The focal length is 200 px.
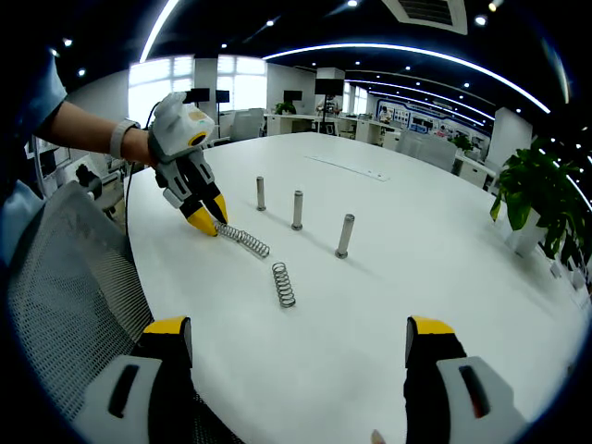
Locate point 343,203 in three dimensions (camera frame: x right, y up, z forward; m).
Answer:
(0.085, 0.049, 0.371)

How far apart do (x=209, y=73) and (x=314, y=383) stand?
5283 mm

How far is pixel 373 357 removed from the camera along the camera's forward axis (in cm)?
13.9

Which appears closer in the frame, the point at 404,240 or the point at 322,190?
the point at 404,240

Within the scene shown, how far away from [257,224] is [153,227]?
0.199 metres

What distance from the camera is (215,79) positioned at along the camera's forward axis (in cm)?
331.2

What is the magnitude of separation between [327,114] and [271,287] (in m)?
4.343

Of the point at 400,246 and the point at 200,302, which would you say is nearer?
the point at 200,302

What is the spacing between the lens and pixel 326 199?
1.262ft

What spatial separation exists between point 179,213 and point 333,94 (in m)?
3.624

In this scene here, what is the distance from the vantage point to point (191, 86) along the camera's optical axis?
3.068 metres

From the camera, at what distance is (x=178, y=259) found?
0.737 ft

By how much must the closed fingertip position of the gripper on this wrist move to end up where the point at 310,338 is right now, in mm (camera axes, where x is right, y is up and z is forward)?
(5, -37, 32)

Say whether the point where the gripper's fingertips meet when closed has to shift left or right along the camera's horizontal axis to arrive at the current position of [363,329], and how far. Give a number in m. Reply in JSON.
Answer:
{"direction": "right", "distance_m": 0.057}

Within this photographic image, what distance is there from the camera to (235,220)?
0.306 meters

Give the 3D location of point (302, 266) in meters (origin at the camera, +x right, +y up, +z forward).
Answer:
(0.003, -0.045, 0.232)

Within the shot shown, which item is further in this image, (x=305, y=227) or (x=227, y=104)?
(x=227, y=104)

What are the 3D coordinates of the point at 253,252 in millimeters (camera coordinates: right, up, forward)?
(-60, -30, 248)

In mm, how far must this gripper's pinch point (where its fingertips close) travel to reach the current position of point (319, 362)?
54

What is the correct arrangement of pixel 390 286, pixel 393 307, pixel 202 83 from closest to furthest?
pixel 393 307 → pixel 390 286 → pixel 202 83

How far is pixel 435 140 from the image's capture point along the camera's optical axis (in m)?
1.031

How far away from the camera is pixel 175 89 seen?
2.822 meters

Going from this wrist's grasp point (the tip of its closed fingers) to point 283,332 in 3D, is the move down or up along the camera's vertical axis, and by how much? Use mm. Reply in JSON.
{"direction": "down", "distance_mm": 33}

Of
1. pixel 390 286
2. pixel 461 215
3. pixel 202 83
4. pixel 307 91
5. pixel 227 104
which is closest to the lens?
pixel 390 286

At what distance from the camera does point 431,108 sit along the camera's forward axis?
4.655m

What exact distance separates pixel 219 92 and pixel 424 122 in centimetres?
622.0
